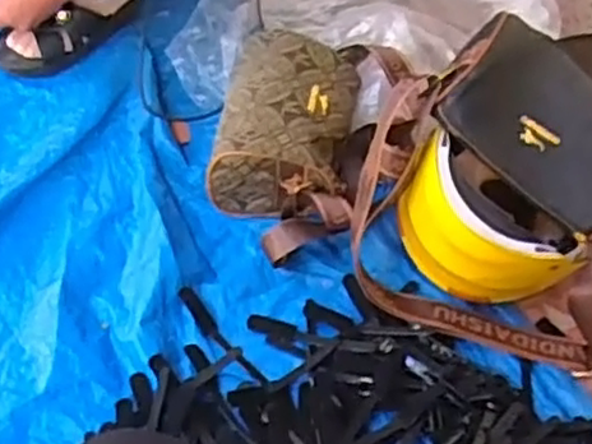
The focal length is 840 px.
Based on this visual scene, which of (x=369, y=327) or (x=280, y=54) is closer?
(x=369, y=327)

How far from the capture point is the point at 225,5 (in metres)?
1.179

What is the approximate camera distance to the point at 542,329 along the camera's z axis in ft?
3.080

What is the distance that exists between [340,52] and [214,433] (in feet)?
1.697

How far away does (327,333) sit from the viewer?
894 mm

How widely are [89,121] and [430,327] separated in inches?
19.78

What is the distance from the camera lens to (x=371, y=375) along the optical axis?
85.6 centimetres

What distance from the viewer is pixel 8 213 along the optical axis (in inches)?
38.41

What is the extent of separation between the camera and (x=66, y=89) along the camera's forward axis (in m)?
1.132

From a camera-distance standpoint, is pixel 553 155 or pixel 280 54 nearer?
pixel 553 155

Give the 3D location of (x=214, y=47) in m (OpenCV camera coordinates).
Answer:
(-0.110, -0.237, 1.142)

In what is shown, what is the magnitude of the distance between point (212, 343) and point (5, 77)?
0.504 metres

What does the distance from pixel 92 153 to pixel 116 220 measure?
123mm

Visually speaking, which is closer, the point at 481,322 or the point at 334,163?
the point at 481,322

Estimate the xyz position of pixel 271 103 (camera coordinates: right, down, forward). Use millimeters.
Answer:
(-29, -136, 965)

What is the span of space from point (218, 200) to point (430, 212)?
26.7cm

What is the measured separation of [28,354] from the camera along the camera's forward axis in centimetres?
86.2

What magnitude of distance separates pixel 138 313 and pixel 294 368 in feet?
0.577

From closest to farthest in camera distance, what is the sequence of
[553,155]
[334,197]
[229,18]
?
[553,155] → [334,197] → [229,18]

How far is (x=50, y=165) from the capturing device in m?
1.017

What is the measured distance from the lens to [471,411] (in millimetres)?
820

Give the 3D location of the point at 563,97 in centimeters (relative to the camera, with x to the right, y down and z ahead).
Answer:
(27.3, -12.7, 85.3)

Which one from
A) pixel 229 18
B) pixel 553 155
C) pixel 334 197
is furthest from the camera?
pixel 229 18
